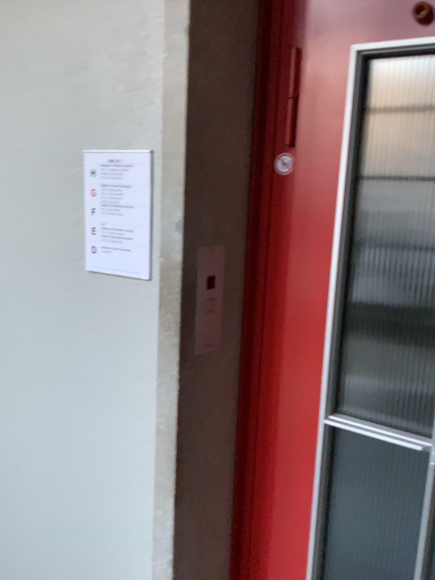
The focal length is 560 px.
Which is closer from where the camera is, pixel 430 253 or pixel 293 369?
pixel 293 369

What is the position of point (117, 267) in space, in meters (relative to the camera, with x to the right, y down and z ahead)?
(-0.25, -0.06, 1.40)

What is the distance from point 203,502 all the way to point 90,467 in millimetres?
341

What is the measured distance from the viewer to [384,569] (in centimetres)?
402

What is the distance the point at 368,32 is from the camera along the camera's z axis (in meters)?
1.24

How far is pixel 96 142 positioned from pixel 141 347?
0.52 m

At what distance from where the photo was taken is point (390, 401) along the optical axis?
3794mm

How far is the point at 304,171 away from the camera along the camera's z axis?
138 centimetres

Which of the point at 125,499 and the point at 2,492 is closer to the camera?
the point at 125,499

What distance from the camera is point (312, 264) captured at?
4.57 ft

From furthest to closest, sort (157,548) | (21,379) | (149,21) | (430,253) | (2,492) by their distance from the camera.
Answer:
(430,253), (2,492), (21,379), (157,548), (149,21)

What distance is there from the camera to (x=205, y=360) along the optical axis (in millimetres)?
1364

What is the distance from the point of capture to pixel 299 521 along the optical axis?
1.51m

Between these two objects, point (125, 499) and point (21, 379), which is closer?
point (125, 499)

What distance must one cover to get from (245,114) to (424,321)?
2717 millimetres

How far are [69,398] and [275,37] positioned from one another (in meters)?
1.08

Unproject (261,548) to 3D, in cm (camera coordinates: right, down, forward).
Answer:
(13, 73, 159)

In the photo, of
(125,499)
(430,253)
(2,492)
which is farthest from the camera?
(430,253)

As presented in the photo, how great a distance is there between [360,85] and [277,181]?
29 centimetres

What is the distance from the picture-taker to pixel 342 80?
4.23 ft

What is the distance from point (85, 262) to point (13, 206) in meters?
0.32

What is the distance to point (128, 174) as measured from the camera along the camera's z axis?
1.34 metres

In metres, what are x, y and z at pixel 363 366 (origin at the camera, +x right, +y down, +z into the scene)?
(0.98, 0.51, 3.81)
